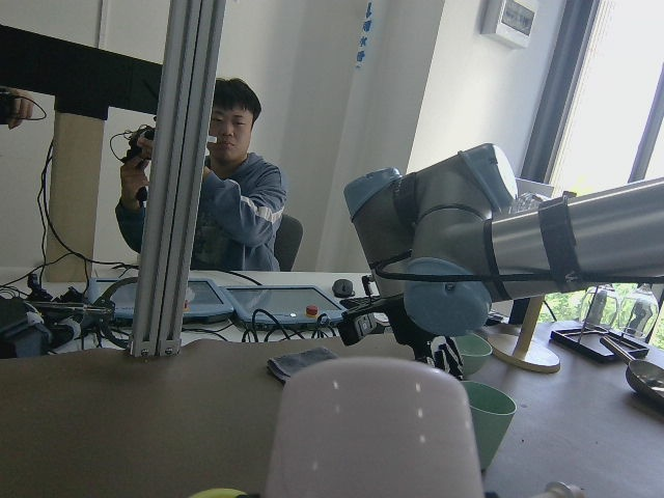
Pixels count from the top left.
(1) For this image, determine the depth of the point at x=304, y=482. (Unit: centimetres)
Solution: 10.2
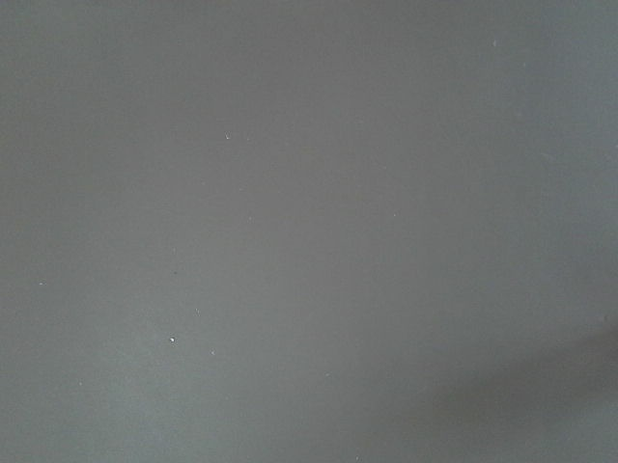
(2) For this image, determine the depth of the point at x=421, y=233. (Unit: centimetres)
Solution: 35.6
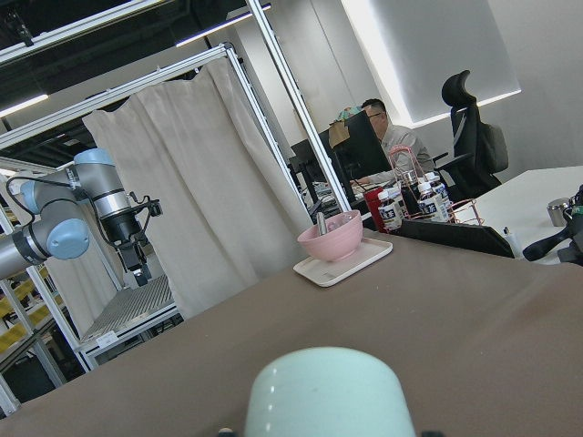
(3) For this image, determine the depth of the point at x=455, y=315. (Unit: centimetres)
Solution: 65.5
